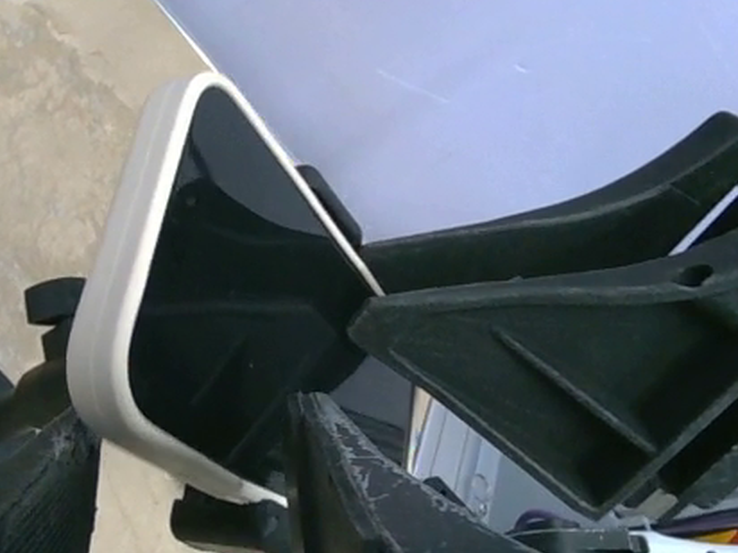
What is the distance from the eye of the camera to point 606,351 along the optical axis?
0.196 metres

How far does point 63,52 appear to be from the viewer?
47.3cm

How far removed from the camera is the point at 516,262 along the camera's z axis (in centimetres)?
23.1

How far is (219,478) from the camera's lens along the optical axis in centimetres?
14.3

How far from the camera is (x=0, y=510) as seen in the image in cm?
8.3

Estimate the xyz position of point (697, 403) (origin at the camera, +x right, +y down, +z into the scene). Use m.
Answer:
(0.075, 0.030, 0.191)

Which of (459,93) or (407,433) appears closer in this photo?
(407,433)

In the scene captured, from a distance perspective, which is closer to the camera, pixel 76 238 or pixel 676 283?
pixel 676 283

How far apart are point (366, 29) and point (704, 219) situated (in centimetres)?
41.5

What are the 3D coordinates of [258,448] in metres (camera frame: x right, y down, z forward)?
(-0.023, 0.035, 0.157)

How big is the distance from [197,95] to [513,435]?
0.388ft

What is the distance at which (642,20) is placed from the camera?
55.1 cm

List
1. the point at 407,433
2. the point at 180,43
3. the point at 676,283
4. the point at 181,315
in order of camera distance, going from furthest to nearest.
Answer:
the point at 180,43 > the point at 407,433 > the point at 676,283 > the point at 181,315

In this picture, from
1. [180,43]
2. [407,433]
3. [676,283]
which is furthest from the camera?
[180,43]

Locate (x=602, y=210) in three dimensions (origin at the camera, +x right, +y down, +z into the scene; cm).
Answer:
(6.4, -1.9, 23.0)

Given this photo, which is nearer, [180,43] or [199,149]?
[199,149]

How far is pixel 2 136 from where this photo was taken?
1.352ft

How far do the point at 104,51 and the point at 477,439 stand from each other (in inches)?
16.83

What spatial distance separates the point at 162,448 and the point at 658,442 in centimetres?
12.3

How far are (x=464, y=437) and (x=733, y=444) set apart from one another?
47.3 cm

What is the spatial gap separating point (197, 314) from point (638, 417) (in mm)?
114

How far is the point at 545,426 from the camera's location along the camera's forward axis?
0.665 feet

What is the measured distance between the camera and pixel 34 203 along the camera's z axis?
413 millimetres
